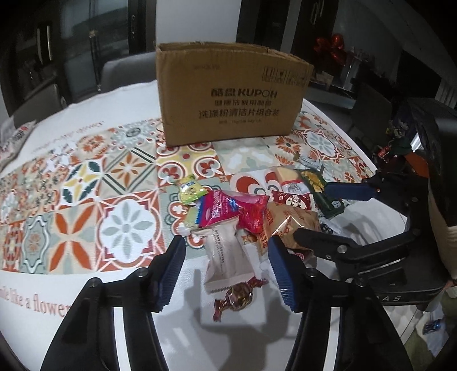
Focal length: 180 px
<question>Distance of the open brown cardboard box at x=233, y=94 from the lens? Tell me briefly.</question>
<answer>Estimated at 21.5 cm.</answer>
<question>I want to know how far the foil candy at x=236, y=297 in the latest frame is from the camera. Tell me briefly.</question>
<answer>I'd say 13.4 cm.</answer>
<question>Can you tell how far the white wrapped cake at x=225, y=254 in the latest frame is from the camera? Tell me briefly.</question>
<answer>About 15.2 cm.</answer>
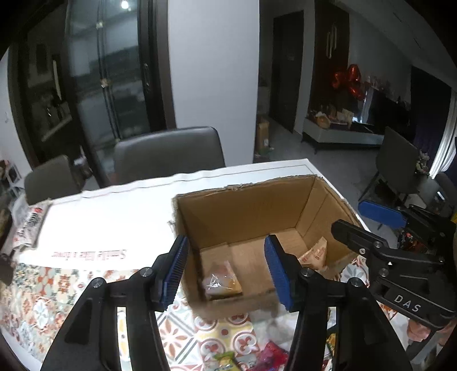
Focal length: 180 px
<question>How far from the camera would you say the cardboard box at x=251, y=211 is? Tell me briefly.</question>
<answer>Depth: 28.3 cm.</answer>
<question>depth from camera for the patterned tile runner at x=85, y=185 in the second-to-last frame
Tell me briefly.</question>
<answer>It's about 20.4 cm away.</answer>
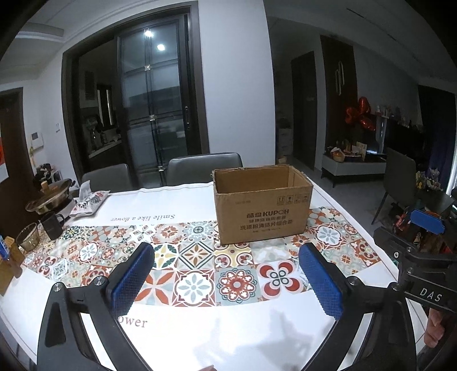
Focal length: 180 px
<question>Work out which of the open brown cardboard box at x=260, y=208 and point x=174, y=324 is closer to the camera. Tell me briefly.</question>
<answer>Point x=174, y=324.</answer>
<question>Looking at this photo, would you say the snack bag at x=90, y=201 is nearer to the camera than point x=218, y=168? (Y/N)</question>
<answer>Y</answer>
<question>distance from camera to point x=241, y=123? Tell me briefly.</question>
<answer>Around 141.1 cm.</answer>
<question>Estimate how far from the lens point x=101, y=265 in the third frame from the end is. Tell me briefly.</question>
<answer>14.6 cm.</answer>
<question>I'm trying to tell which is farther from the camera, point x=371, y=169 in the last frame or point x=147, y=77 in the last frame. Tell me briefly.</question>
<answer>Point x=371, y=169 in the last frame, I'd say.</answer>
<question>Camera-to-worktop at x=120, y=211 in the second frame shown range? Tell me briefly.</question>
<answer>41.2 cm or so.</answer>
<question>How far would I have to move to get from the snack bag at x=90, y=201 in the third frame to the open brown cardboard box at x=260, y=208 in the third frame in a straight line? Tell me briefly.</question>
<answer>That's roughly 70.7 cm.</answer>
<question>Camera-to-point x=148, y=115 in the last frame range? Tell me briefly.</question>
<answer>Around 140.4 cm.</answer>
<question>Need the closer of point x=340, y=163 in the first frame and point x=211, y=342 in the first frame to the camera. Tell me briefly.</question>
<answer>Point x=211, y=342 in the first frame sits closer.</answer>
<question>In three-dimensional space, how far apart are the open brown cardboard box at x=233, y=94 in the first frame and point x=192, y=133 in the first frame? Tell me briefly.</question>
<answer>Looks like 8.5 cm.</answer>
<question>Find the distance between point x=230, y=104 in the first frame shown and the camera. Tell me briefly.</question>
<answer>It's roughly 22.8 cm from the lens.</answer>
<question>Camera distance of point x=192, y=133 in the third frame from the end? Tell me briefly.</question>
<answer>About 25.2 cm.</answer>
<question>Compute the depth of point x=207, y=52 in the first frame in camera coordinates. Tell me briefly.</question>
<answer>That's 15.5 cm.</answer>
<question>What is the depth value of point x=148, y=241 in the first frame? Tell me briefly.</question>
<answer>17.3 cm from the camera.</answer>
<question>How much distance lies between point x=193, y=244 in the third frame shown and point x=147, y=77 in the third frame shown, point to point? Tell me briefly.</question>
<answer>Around 156.8 cm.</answer>
